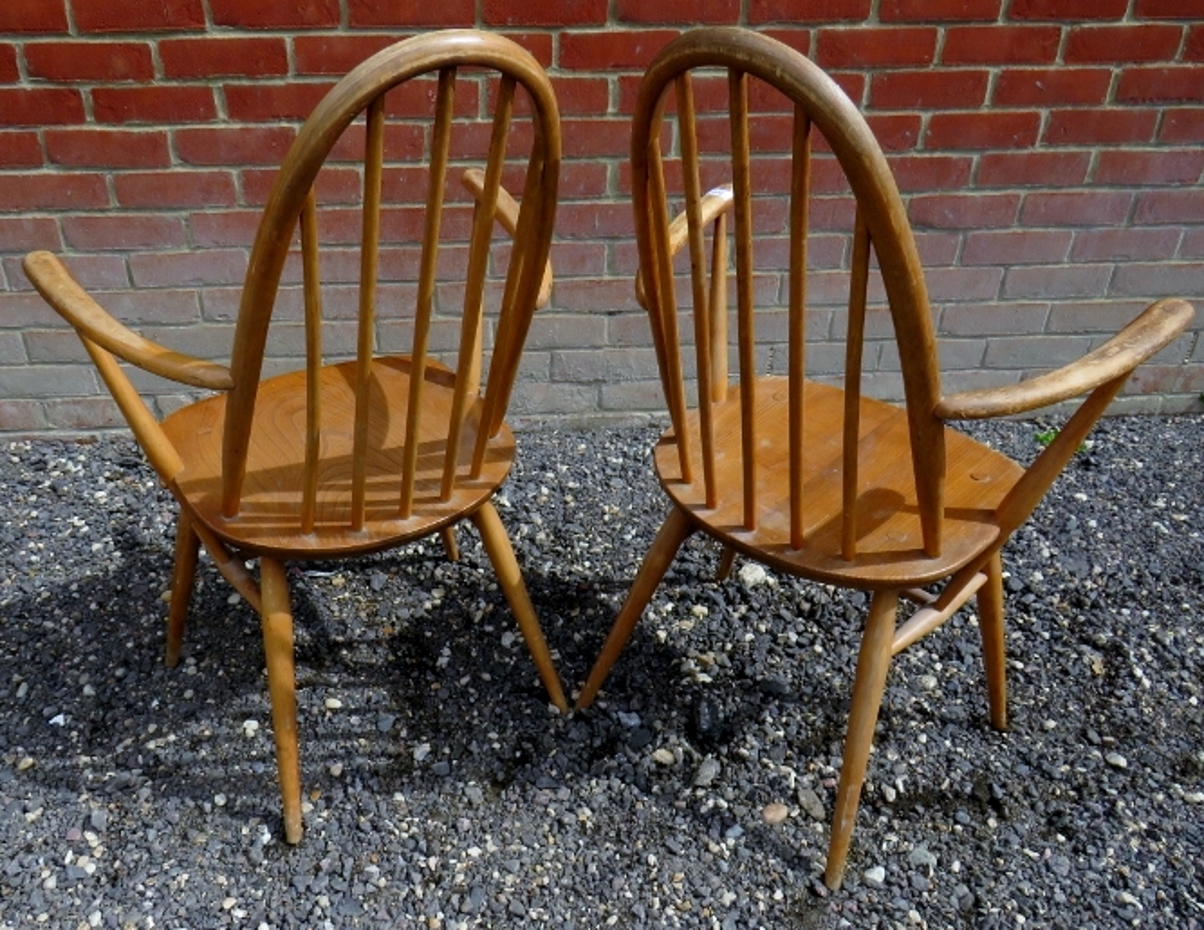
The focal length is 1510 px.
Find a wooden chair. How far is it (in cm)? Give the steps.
Location: (365, 407)
Opposite edges: (286, 833), (481, 38)
Size in the image = sqrt((481 - 286)^2 + (833 - 38)^2) = 819 px
Actual size: about 99.3 cm
Depth = focal length * actual size / size in the image = 1510 * 99.3 / 819 = 183.1 cm
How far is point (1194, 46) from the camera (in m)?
2.451
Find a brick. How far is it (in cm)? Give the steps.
Location: (222, 56)
Opposite edges: (159, 56), (287, 56)
Size in the image = 287 - 159 = 128 px
Actual size: about 19.7 cm
Depth = focal length * actual size / size in the image = 1510 * 19.7 / 128 = 232.4 cm
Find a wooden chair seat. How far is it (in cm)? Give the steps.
Location: (822, 490)
Opposite edges: (656, 457), (995, 522)
Size in the image = sqrt((995 - 656)^2 + (522 - 457)^2) = 345 px
Actual size: about 42.8 cm
Depth = focal length * actual size / size in the image = 1510 * 42.8 / 345 = 187.3 cm
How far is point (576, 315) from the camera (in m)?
2.685
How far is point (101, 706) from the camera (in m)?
2.151
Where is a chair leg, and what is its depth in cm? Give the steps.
Location: (860, 725)
Opposite edges: (831, 887), (885, 591)
Size in the image = sqrt((885 - 831)^2 + (887 - 591)^2) = 301 px
Actual size: about 36.7 cm
Depth = focal length * actual size / size in the image = 1510 * 36.7 / 301 = 184.1 cm
